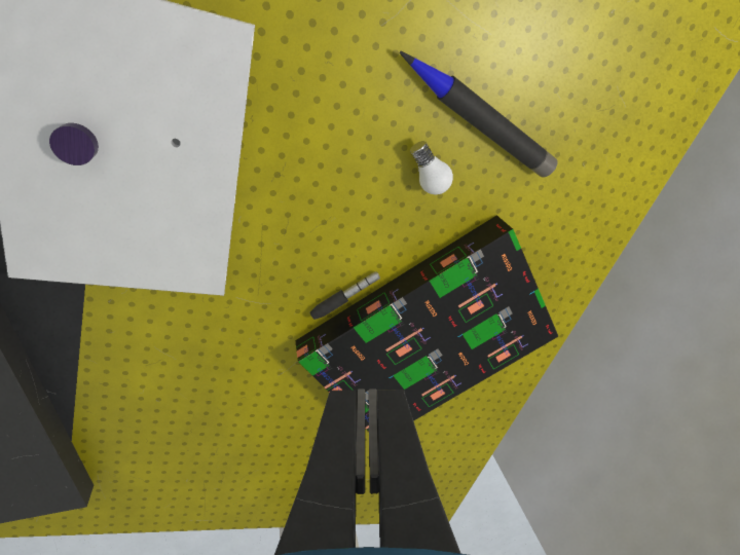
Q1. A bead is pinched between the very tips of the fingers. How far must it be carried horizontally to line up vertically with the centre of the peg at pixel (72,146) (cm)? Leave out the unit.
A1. 11.4

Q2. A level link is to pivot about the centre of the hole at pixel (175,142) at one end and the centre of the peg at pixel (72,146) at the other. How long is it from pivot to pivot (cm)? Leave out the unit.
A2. 4.9

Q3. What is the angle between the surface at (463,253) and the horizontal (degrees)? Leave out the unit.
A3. 89

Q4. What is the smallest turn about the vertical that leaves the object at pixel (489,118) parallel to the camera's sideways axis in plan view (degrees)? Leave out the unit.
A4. 34

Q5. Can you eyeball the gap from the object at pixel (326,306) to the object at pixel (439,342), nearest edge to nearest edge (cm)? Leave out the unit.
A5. 0.9

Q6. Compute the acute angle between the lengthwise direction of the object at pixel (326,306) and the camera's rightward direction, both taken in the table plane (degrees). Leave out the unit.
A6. 30

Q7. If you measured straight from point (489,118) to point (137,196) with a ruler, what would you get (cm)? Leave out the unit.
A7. 21.5

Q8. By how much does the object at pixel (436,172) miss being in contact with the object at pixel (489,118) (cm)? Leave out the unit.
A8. 2.4

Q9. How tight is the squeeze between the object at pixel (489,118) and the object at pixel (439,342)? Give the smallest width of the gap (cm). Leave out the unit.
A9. 3.9

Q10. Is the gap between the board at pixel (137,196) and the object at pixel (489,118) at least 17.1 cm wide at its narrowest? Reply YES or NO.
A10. NO.

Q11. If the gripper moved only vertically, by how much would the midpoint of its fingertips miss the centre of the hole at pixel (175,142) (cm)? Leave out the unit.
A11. 6.5

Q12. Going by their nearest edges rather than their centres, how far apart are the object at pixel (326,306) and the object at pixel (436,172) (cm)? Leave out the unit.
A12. 7.0

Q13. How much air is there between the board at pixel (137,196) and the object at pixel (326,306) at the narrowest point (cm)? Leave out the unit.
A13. 6.4

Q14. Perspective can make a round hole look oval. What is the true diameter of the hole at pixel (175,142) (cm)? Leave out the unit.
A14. 0.5

